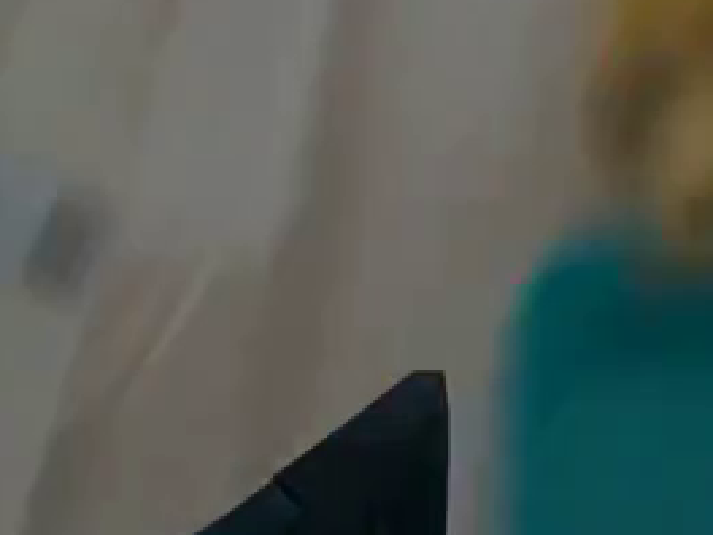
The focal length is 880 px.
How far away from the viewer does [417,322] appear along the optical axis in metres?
0.224

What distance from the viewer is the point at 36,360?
232mm

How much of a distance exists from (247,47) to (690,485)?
6.83 inches

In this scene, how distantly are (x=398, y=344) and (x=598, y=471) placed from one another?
5.7 centimetres

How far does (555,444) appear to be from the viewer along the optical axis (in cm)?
20.3

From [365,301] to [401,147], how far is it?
4.7 centimetres

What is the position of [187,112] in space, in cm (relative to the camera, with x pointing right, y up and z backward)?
(-4.6, 4.4, -25.9)

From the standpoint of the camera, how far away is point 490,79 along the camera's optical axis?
0.253 m

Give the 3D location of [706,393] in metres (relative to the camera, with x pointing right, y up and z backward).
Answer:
(0.084, -0.030, -0.203)

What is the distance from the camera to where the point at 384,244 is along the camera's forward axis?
234 millimetres

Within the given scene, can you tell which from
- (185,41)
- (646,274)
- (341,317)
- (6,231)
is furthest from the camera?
(185,41)

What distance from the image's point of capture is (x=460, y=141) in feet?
0.805

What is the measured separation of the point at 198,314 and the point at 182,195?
0.036m

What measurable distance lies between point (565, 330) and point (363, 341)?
0.062 meters

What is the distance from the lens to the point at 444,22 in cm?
26.4

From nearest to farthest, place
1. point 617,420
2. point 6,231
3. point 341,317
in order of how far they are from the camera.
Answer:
point 617,420, point 341,317, point 6,231

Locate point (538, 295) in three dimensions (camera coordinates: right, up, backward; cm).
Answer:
(3.4, -0.5, -16.0)

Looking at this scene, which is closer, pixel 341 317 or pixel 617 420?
pixel 617 420

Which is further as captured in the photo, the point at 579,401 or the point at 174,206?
the point at 174,206

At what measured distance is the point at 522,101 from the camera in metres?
0.249

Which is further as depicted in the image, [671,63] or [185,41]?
[185,41]

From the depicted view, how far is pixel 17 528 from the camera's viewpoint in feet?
0.702

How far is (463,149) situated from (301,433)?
0.290ft
